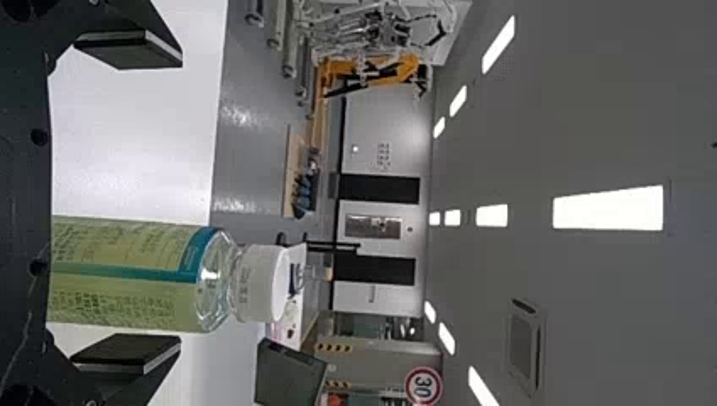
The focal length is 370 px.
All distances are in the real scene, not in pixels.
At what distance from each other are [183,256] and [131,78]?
0.271 meters

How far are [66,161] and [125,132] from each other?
0.077 m

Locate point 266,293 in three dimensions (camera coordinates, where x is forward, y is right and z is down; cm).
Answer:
(18.9, -4.8, 4.8)

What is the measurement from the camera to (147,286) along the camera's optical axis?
0.572 ft

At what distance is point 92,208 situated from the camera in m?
0.310

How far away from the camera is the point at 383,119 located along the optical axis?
825.5cm

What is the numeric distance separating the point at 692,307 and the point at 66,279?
7.793 ft

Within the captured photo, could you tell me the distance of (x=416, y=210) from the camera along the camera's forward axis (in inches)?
338.21

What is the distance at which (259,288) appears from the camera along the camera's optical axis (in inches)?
7.47

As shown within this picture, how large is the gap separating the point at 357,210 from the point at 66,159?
7.744 m

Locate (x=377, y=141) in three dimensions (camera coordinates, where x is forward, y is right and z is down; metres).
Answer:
(8.133, 0.414, -1.329)

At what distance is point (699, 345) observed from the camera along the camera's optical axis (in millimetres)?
1699

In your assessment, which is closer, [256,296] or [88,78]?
[256,296]

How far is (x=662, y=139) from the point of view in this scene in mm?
2013

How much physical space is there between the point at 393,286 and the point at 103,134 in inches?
329.52

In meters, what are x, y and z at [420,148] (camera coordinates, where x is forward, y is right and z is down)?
(8.631, 1.435, -1.252)

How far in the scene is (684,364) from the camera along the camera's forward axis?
5.832ft

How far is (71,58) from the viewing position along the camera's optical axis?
285 millimetres

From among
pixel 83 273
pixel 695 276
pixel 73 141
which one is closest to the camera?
pixel 83 273

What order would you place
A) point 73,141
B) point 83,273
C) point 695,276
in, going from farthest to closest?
point 695,276 > point 73,141 > point 83,273

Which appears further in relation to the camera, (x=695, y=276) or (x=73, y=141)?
(x=695, y=276)

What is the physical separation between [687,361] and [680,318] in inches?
7.66

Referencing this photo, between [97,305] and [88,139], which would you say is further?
[88,139]
